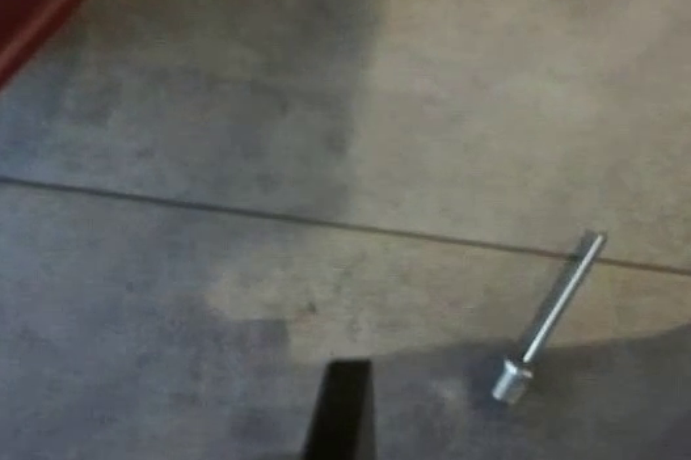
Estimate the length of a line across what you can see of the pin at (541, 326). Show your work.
True span ~ 3.9 cm
Edge pixels: (499, 403), (593, 232)
Span in the image = sqrt((593 - 499)**2 + (403 - 232)**2) = 195 px
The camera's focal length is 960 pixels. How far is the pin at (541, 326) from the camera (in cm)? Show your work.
Depth = focal length * true span / span in the image = 960 * 3.9 / 195 = 19.2 cm
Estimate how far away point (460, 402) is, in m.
0.198
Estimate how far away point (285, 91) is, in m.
0.172
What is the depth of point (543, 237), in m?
0.185
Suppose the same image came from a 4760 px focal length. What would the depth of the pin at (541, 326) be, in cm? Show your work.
Depth = focal length * true span / span in the image = 4760 * 3.9 / 195 = 95.2 cm
